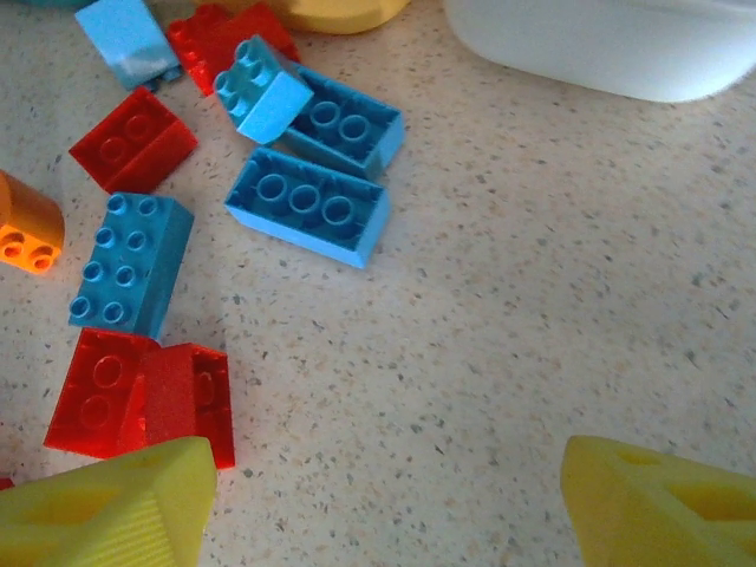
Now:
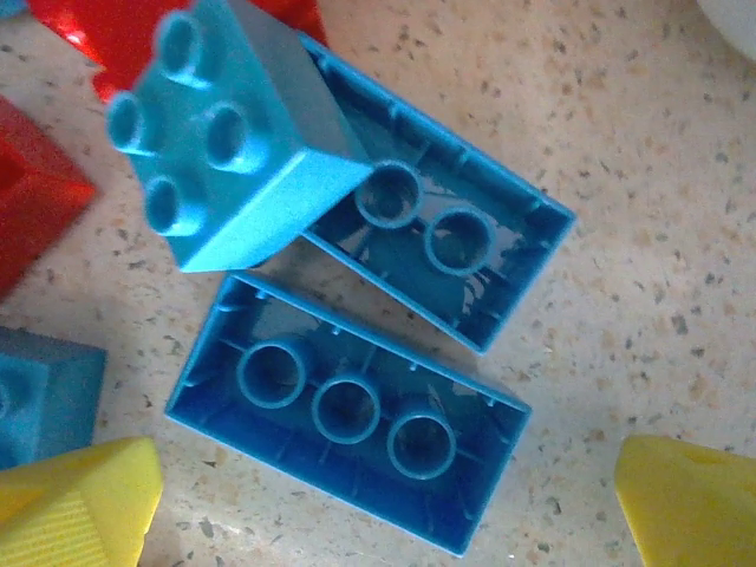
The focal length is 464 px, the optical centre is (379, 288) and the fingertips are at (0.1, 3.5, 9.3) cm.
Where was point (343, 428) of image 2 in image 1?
[303, 206]
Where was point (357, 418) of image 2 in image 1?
[310, 201]
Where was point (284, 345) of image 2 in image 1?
[278, 175]
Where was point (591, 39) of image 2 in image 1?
[426, 65]
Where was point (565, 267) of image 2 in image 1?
[420, 158]
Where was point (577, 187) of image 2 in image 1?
[424, 124]
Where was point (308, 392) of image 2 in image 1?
[288, 193]
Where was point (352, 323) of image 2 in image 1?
[308, 161]
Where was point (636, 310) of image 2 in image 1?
[457, 174]
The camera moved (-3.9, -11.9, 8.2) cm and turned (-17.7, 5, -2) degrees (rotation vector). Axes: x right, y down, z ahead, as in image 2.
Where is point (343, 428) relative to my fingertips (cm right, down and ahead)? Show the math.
In image 1: (303, 206)
Lens distortion: small
Corrected for the turn = (303, 206) rotated by (17.7, -5, 2) degrees = (255, 37)
Disparity in y = 37 − 428 = -391 px
Pixels from centre = 37 − 288 = -251 px
Depth = (focal length × move down − pixels from centre × move ahead) / disparity = (464 × (-11.9) − (-251) × 8.2) / (-391) = (-5521.6 − (-2058.2)) / (-391) = -3463.4 / (-391) = 8.9 cm
Right of the camera = (x − centre x) × depth / focal length = (343 − 379) × 8.9 / 464 = -0.7 cm
Down from the camera = (y − centre y) × depth / focal length = (428 − 288) × 8.9 / 464 = 2.7 cm
Offset = (right, down, depth) − fingertips = (-0.7, 2.7, 8.9) − (0.1, 3.5, 9.3) = (-0.8, -0.8, -0.4) cm
Would the fingertips close on that exact spot? yes
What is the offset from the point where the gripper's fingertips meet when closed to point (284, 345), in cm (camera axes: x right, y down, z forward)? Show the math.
In image 1: (278, 175)
Lens distortion: small
Corrected for the turn = (278, 175) rotated by (17.7, -5, 2) degrees = (224, -6)
Disparity in y = -6 − 345 = -351 px
Pixels from centre = -6 − 288 = -294 px
Depth = (focal length × move down − pixels from centre × move ahead) / disparity = (464 × (-11.9) − (-294) × 8.2) / (-351) = (-5521.6 − (-2410.8)) / (-351) = -3110.8 / (-351) = 8.9 cm
Right of the camera = (x − centre x) × depth / focal length = (284 − 379) × 8.9 / 464 = -1.8 cm
Down from the camera = (y − centre y) × depth / focal length = (345 − 288) × 8.9 / 464 = 1.1 cm
Offset = (right, down, depth) − fingertips = (-1.8, 1.1, 8.9) − (0.1, 3.5, 9.3) = (-1.9, -2.4, -0.4) cm
Would the fingertips close on that exact spot? no
